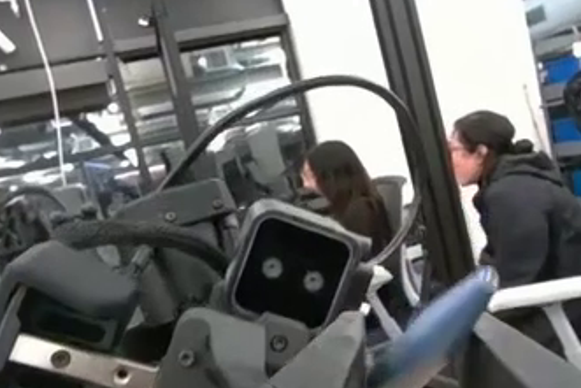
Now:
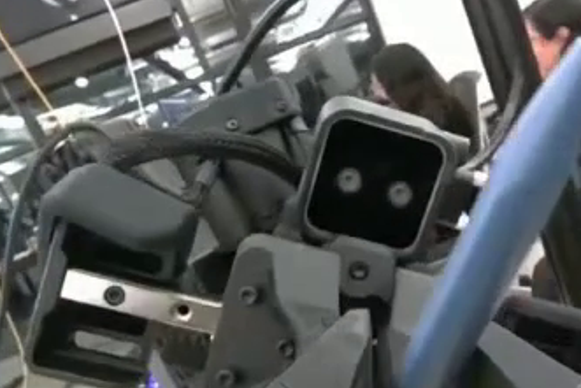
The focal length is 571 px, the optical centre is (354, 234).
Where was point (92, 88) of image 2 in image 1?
[6, 139]
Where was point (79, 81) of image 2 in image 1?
out of view
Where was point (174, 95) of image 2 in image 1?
[95, 159]
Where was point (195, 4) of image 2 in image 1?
[133, 74]
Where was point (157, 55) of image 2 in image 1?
[83, 116]
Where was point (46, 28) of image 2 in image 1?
out of view
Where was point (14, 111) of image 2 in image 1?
out of view
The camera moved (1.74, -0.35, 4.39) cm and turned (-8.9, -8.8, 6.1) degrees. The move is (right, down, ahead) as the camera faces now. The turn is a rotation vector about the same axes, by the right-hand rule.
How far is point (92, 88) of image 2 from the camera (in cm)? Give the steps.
Match in image 1: (6, 139)
Lens distortion: small
Without the rotation = (6, 139) rotated by (8.9, 8.8, -6.1) degrees = (96, 88)
Parallax in x = 96 - 92 = 4 px, too small to triangulate
Depth by eye ≈ 387.3 cm
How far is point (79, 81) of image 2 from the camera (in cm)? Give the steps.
Match in image 1: out of view, so can't triangulate
Depth by eye ≈ 386.0 cm
